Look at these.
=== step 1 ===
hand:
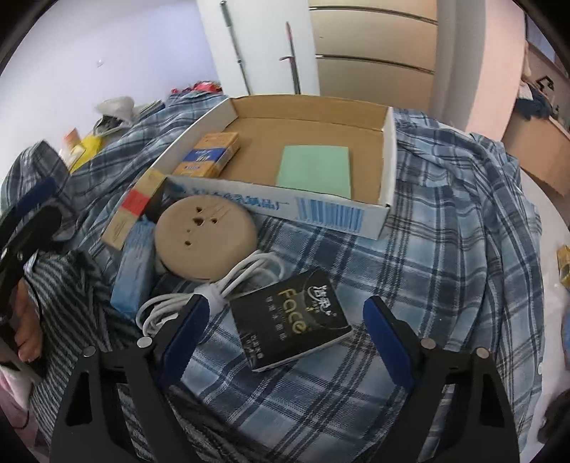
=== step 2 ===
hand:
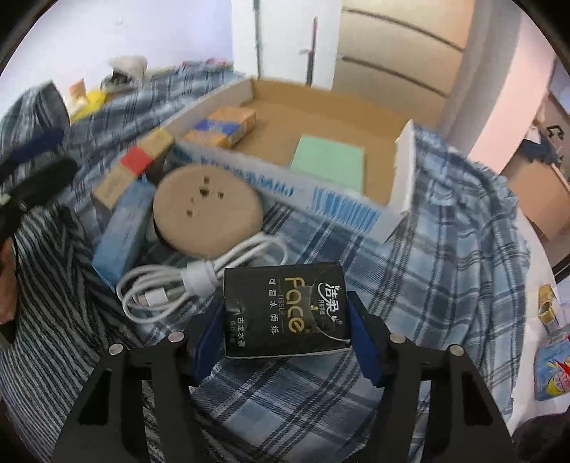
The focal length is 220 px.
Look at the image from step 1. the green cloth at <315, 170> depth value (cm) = 20.5
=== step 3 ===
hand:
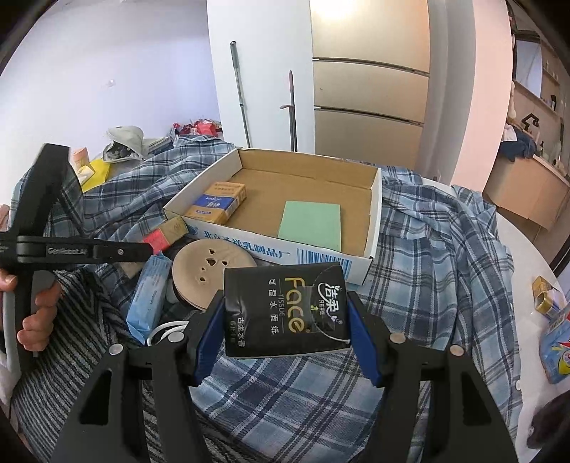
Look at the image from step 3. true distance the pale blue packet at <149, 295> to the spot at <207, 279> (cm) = 5.3
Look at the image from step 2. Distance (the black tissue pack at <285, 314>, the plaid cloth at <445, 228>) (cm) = 18.4
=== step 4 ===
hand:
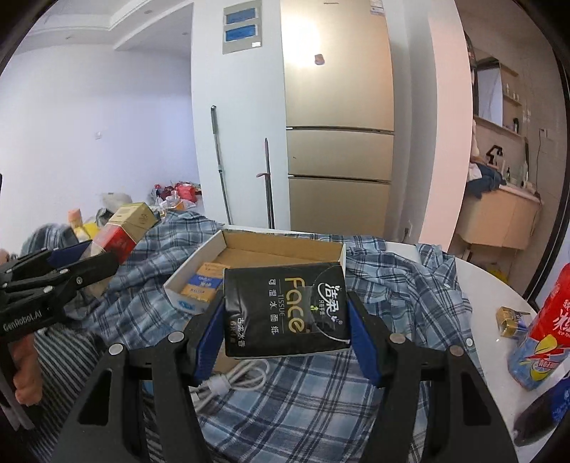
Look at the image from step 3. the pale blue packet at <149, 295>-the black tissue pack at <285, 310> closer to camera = black tissue pack
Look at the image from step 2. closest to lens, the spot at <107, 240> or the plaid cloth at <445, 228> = spot at <107, 240>
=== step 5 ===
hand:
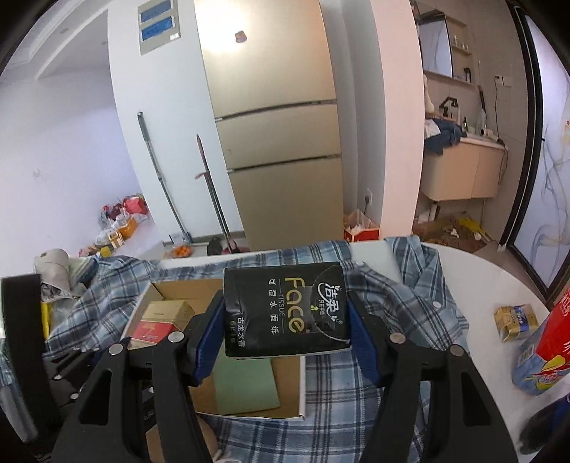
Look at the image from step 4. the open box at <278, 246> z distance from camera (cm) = 40.4
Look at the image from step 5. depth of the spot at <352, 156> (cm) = 141.4
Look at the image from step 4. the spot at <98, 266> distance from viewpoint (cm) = 11.4
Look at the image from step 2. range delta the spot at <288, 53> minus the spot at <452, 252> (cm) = 96.3
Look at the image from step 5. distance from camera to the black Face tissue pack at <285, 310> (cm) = 10.3
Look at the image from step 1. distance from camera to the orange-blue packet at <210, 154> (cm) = 22.5
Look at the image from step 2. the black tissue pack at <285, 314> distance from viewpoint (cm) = 10.1
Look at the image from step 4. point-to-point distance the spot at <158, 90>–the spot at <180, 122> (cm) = 69.2
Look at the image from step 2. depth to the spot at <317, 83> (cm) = 123.8
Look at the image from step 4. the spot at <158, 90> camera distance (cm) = 220.5
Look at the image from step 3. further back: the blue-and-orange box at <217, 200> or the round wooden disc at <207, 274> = blue-and-orange box
